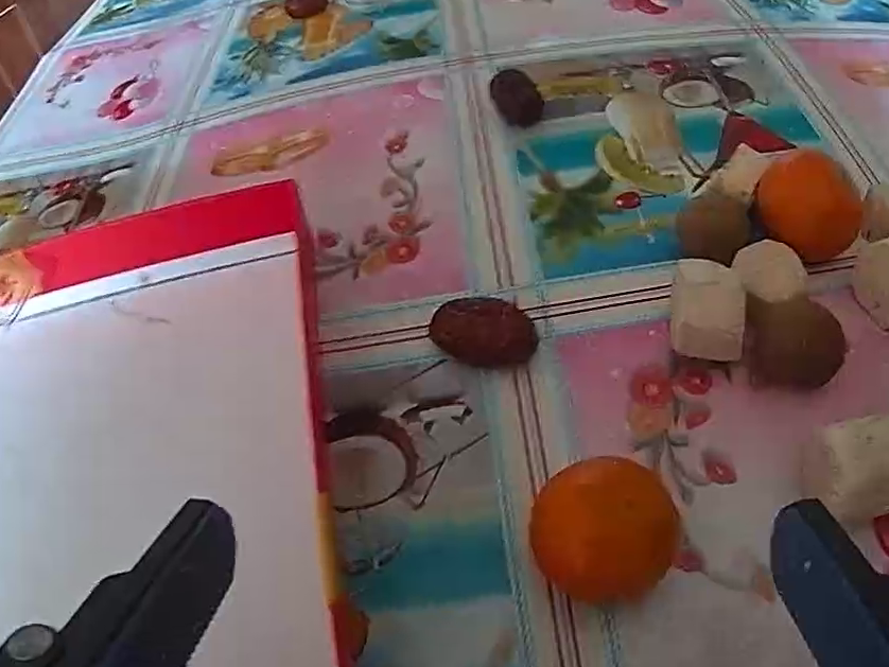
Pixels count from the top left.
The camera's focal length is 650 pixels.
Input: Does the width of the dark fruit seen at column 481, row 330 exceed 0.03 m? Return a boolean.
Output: False
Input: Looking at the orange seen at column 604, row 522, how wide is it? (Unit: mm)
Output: 31 mm
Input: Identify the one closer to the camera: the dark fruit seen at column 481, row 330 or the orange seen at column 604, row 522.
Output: The orange
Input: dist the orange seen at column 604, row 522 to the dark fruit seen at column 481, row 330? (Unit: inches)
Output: 2.7 in
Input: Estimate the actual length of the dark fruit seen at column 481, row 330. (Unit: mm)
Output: 30 mm
